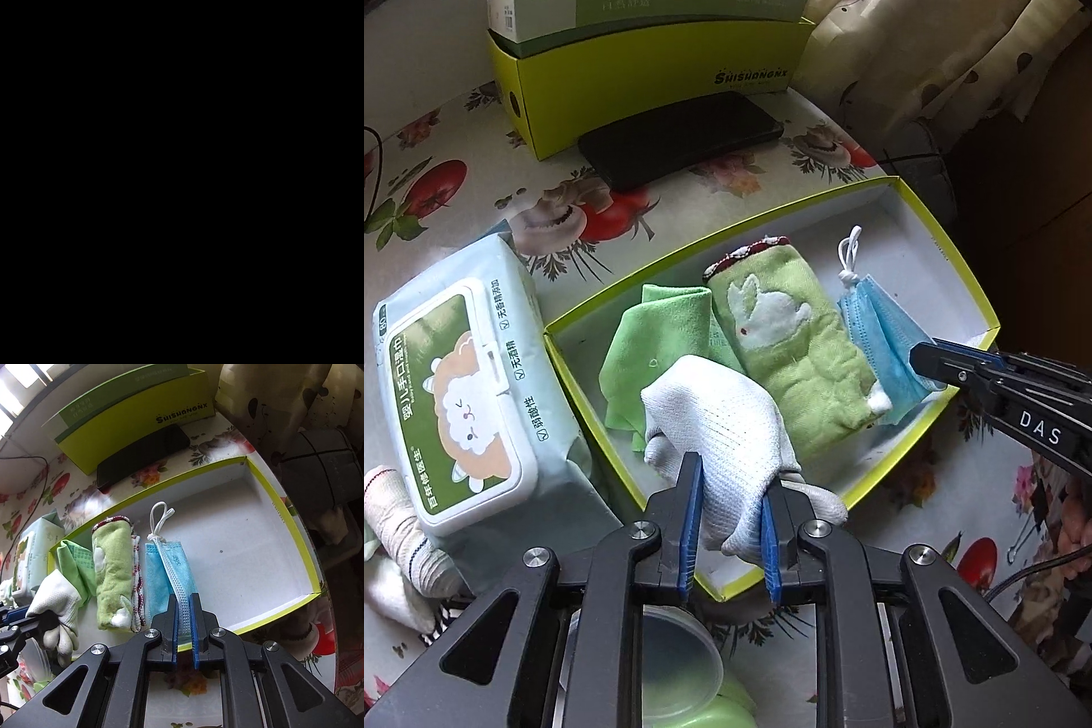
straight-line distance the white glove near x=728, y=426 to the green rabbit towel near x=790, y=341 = 3 inches
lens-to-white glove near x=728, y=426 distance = 4 inches
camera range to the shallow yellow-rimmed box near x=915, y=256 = 10 inches
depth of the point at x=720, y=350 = 6 inches
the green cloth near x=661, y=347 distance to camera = 6 inches
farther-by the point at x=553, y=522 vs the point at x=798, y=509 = 1 inch
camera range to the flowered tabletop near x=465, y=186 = 7 inches
